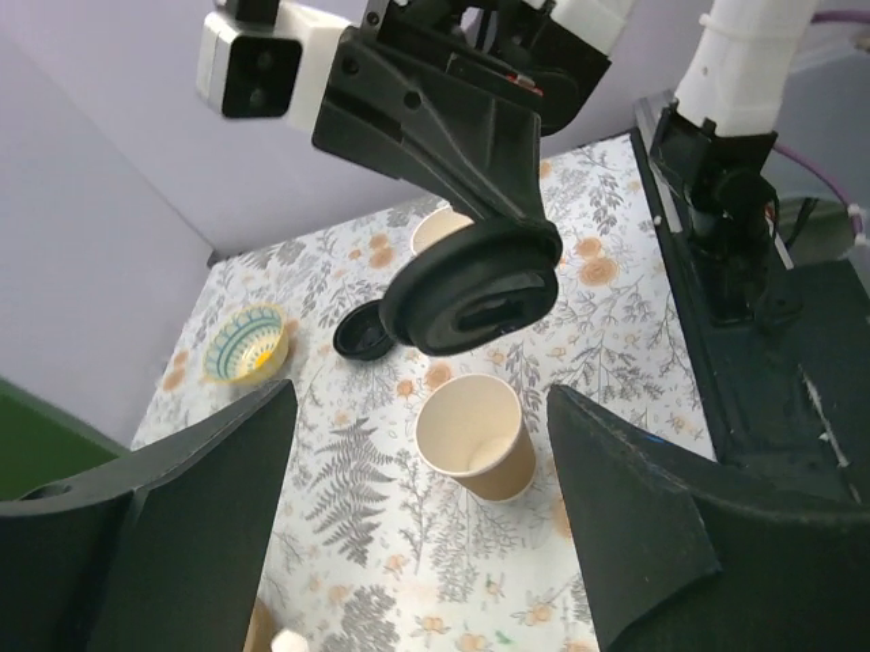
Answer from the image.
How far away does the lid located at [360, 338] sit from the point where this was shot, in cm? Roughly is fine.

65 centimeters

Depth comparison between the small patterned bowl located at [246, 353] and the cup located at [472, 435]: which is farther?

the small patterned bowl

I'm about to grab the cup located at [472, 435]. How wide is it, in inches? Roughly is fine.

3 inches

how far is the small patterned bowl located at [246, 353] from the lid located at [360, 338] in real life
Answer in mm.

173 millimeters

